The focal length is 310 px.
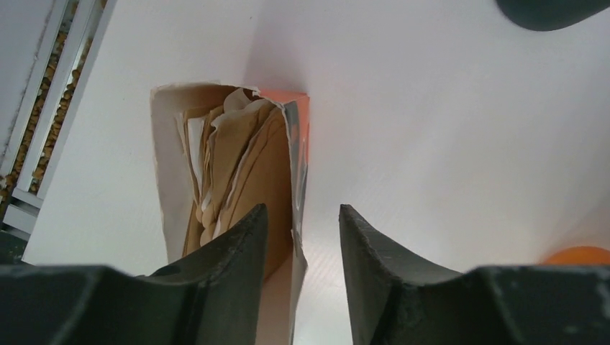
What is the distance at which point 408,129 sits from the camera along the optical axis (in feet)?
0.837

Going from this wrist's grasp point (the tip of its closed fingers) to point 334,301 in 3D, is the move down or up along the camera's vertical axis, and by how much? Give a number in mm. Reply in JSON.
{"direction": "down", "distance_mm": 105}

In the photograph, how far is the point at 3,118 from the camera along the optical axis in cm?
28.8

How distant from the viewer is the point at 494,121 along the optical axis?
25.4cm

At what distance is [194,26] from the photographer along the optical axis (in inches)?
9.19

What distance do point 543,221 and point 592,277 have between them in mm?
308

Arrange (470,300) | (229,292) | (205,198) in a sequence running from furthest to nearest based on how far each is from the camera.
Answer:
(205,198) > (229,292) > (470,300)

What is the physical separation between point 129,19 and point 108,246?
0.194 m

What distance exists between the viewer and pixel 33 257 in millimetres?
280

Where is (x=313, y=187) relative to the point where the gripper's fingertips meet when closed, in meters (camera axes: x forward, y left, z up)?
(0.117, -0.008, 0.006)

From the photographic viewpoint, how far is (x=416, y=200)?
10.66 inches

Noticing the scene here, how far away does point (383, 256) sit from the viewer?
0.276ft

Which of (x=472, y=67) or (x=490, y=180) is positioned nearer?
(x=472, y=67)

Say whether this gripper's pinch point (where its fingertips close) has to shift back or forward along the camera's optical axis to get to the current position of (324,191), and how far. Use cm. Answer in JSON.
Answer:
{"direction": "forward", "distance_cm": 11.8}

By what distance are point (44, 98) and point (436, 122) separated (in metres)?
0.360

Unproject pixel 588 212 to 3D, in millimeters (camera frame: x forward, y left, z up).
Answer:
(276, -255, -35)

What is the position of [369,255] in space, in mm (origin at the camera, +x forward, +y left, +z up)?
(85, -17, -22)

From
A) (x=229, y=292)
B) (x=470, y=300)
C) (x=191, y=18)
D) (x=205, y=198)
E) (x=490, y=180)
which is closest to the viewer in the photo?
(x=470, y=300)

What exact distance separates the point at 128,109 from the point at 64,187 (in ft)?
0.303

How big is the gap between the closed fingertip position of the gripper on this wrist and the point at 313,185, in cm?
11.7

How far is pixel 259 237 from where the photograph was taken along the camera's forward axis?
10.5 centimetres

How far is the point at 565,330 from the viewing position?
0.030 meters

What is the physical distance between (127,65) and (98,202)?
0.395ft

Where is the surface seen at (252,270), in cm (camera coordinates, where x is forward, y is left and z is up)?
(9.2, 1.6, -2.9)

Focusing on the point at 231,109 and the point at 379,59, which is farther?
the point at 379,59

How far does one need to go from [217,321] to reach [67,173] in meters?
0.274

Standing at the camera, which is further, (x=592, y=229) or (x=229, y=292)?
(x=592, y=229)
